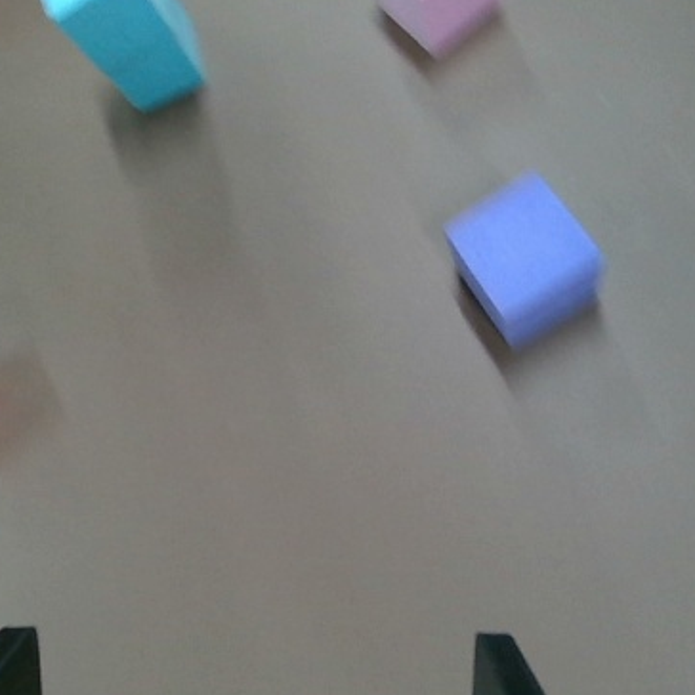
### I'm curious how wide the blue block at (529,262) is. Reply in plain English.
It measures about 0.065 m.

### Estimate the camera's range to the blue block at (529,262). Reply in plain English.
The depth is 0.395 m.

